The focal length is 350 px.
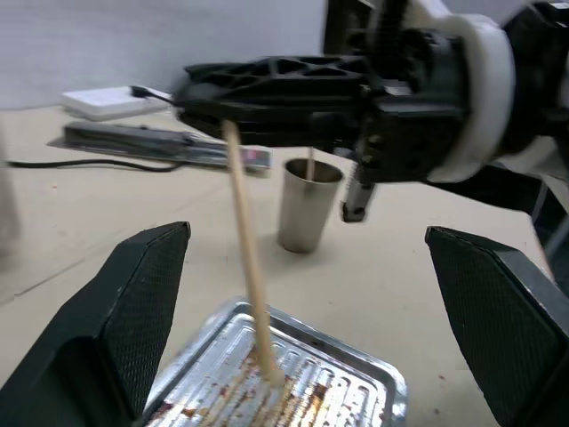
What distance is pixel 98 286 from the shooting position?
2.55 inches

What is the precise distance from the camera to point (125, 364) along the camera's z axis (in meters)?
0.063

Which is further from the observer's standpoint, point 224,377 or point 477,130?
point 224,377

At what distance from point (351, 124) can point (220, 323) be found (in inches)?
7.16

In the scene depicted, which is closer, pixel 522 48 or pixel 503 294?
pixel 503 294

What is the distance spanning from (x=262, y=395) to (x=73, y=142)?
447 millimetres

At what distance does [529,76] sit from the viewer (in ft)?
0.400

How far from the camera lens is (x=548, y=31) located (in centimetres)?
11.6

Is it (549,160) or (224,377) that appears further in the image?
(224,377)

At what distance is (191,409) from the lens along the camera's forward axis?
0.203 meters

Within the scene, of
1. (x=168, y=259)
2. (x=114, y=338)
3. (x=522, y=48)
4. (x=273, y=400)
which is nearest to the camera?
(x=114, y=338)

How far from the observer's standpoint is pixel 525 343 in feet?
0.203

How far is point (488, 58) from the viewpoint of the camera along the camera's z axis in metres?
0.117

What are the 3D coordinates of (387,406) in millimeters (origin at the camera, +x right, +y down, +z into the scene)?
(69, 127, 230)

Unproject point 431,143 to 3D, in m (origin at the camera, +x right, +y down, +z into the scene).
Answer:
(0.056, -0.027, 0.130)

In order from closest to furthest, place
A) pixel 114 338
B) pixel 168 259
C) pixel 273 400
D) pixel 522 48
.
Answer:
pixel 114 338, pixel 168 259, pixel 522 48, pixel 273 400

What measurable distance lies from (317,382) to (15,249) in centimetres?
26.4

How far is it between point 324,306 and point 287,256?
0.071 metres

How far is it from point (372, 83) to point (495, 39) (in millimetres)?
43

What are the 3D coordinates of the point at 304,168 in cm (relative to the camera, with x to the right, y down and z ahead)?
(2.4, -5.2, 39.2)

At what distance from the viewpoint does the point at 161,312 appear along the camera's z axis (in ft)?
0.260

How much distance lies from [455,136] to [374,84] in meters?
0.036

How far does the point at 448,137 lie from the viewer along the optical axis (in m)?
0.129
